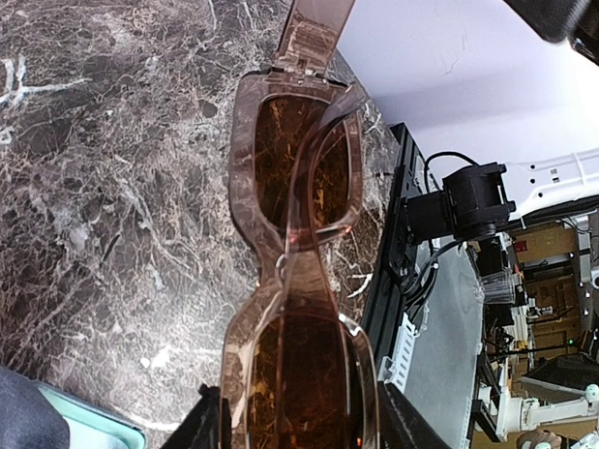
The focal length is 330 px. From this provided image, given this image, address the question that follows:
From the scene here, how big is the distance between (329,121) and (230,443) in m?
0.101

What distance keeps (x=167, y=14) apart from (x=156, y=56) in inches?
2.00

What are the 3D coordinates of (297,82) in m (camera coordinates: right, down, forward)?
(-0.001, -0.051, 0.112)

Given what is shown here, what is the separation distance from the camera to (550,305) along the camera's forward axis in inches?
140.86

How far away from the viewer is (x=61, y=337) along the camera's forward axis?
0.415 feet

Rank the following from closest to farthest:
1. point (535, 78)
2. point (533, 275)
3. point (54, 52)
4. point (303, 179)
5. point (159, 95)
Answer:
point (303, 179), point (54, 52), point (159, 95), point (535, 78), point (533, 275)

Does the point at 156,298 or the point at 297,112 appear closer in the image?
the point at 297,112

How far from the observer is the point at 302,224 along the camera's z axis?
96mm

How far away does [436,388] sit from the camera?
439mm

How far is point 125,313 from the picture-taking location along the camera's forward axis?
0.156 meters

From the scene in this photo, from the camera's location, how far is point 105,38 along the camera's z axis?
17.2 cm

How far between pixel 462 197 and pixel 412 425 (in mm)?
348

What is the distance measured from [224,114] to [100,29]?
0.380ft

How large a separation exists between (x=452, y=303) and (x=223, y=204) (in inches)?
19.77

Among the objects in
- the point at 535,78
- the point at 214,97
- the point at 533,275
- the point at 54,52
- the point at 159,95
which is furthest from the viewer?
the point at 533,275

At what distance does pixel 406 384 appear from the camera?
36.5 cm

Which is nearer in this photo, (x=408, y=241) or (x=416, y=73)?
(x=408, y=241)

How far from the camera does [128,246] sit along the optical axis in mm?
167

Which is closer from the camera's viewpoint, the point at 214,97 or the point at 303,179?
the point at 303,179

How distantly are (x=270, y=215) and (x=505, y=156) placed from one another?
620mm

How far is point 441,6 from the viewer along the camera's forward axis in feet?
1.287

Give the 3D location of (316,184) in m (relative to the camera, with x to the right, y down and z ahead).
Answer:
(0.005, -0.012, 0.102)

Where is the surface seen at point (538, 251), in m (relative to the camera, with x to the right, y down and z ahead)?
(3.544, 0.392, 4.038)
